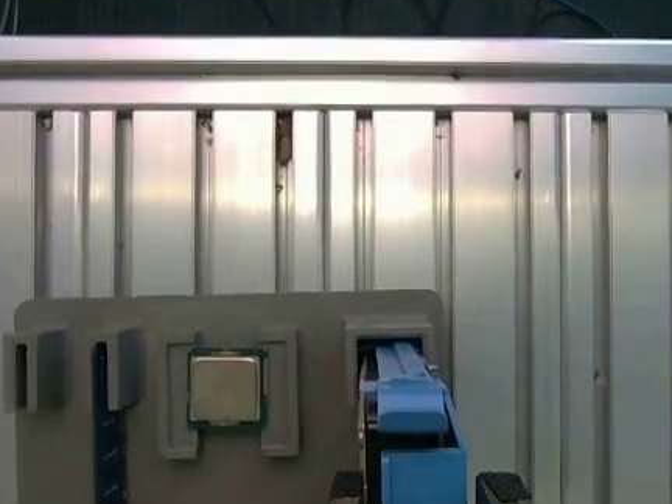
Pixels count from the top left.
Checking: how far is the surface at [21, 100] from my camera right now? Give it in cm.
32 centimetres
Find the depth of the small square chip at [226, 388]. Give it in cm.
29 centimetres
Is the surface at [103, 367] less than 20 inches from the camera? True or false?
True
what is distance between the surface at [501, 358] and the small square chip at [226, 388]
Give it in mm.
134 millimetres
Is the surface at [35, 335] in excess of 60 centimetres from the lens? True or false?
False
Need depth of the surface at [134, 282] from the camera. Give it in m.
0.31 metres
